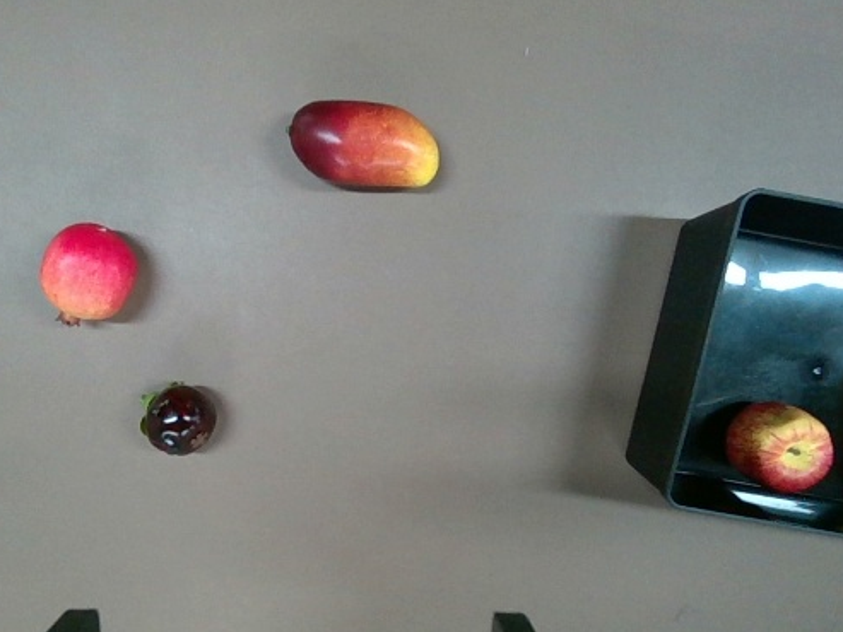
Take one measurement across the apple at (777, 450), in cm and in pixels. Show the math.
Real span ≈ 6.7 cm
Edge pixels: (761, 483), (798, 409)
Apparent span = √((798 - 761)² + (483 - 409)²) = 83 px
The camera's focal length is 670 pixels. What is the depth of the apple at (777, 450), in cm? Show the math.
Distance from the camera = focal length · real span / apparent span = 670 · 6.7 / 83 = 54.1 cm
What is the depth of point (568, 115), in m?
0.558
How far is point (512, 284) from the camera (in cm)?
58.0
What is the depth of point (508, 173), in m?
0.566
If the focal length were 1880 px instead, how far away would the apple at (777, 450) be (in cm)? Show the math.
Distance from the camera = focal length · real span / apparent span = 1880 · 6.7 / 83 = 151.8 cm
